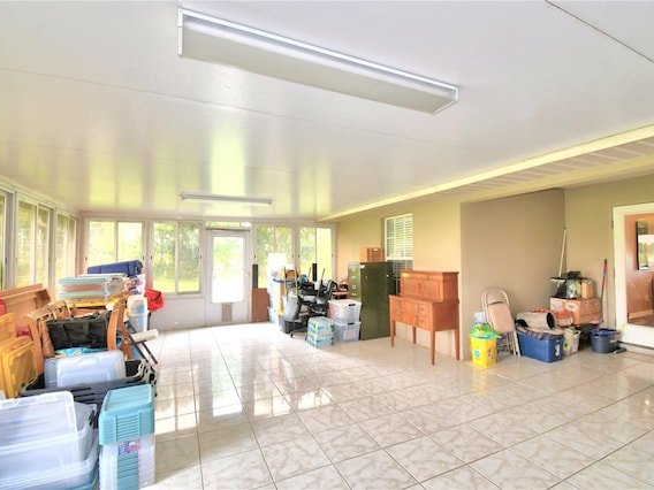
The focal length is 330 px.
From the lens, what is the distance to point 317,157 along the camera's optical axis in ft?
9.88

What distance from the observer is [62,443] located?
7.23 feet

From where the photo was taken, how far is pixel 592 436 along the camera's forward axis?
8.44ft

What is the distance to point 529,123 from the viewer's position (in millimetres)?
2203

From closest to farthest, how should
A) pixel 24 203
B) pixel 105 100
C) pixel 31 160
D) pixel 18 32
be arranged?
pixel 18 32 < pixel 105 100 < pixel 31 160 < pixel 24 203

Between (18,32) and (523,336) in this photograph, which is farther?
(523,336)

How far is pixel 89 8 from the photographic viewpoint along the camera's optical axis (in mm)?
1194

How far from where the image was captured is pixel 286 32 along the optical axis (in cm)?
133

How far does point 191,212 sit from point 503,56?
624 cm

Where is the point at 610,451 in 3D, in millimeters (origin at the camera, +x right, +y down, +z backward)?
(2091, 1522, -2375)

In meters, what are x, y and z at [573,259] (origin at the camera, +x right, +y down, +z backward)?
(4.12, 0.24, -5.40)

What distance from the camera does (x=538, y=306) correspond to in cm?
529

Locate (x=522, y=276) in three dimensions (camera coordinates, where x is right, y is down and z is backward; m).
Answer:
(3.08, 0.50, -5.15)

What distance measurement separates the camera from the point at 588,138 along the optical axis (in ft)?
8.19

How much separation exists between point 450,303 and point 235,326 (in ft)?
15.1

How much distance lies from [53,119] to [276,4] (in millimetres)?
1859

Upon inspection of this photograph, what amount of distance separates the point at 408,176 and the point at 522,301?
3092 mm

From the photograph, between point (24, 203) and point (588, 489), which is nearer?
point (588, 489)

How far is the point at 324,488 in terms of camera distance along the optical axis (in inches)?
83.9

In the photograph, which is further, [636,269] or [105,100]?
[636,269]

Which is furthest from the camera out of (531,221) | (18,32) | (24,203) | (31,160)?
(531,221)

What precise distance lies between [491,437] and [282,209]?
4860mm

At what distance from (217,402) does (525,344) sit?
4123 millimetres
